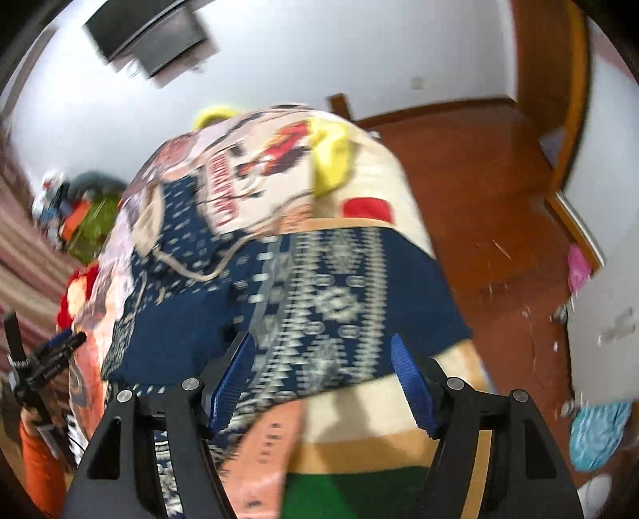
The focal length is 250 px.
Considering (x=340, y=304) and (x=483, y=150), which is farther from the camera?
(x=483, y=150)

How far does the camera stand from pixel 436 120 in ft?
4.084

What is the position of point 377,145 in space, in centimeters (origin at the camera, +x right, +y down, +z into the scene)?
(12.4, -27.8, 49.0)

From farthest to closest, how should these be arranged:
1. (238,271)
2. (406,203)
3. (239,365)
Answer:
(406,203), (238,271), (239,365)

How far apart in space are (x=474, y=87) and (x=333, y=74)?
40.84 inches

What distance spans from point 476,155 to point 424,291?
123.5 centimetres

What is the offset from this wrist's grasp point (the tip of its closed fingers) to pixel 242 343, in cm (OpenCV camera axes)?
(-3.5, -0.5, -3.2)

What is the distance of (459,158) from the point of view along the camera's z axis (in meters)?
1.025

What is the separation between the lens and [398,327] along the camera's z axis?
193mm

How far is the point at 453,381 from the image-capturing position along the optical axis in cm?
7.1

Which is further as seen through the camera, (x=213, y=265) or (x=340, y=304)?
(x=213, y=265)

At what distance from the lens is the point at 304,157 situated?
36.6cm

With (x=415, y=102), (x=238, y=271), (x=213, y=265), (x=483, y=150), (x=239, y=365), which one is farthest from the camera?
(x=415, y=102)

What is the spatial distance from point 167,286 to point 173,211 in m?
0.130

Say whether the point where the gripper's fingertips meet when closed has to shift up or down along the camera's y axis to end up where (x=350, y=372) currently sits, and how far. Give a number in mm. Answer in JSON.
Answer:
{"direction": "down", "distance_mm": 42}

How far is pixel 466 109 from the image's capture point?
1236 millimetres

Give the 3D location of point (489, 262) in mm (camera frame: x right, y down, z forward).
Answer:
(602, -27, 733)

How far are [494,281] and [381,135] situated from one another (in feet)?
3.549

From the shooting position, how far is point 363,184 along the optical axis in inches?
15.44

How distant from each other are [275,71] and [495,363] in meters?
1.651

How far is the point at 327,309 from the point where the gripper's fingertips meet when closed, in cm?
7.6

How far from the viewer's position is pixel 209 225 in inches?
14.21

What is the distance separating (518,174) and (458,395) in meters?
1.331

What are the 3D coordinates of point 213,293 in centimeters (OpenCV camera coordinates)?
(-11.5, 2.6, 24.4)

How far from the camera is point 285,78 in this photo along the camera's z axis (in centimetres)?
106.1

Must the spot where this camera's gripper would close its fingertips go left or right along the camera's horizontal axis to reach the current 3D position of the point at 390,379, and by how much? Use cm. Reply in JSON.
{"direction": "right", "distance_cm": 5.1}

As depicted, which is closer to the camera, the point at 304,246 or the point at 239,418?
the point at 239,418
